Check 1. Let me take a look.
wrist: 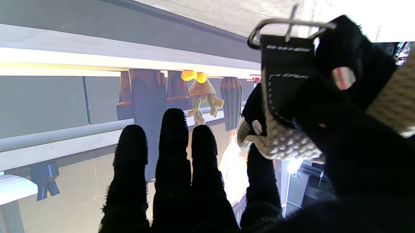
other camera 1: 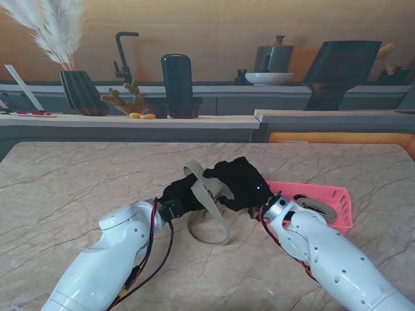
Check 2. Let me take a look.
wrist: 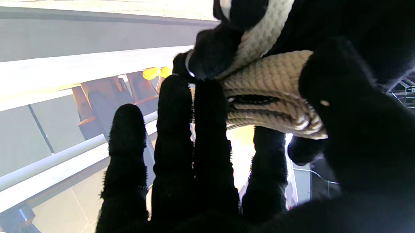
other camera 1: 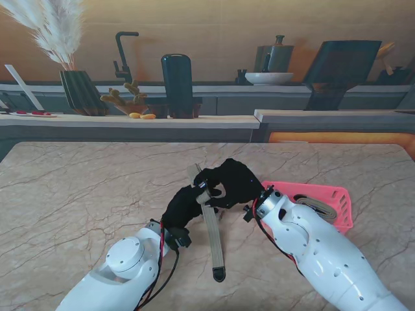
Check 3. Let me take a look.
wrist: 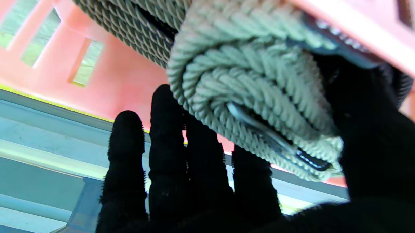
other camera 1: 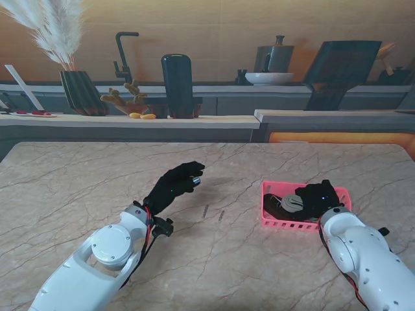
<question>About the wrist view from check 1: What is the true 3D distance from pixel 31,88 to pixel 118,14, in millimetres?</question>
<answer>200</answer>
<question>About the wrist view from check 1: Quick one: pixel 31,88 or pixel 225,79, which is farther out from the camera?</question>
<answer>pixel 225,79</answer>
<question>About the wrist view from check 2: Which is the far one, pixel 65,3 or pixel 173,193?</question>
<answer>pixel 65,3</answer>
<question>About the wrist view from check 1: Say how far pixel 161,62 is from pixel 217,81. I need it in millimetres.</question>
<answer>213</answer>
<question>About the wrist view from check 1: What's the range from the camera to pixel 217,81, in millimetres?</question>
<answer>595</answer>
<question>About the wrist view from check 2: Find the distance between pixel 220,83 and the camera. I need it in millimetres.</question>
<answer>108</answer>
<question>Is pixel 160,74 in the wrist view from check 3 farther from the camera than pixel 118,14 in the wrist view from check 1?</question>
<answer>No</answer>
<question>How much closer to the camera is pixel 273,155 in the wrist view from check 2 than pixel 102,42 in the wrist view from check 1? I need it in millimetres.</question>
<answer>221</answer>
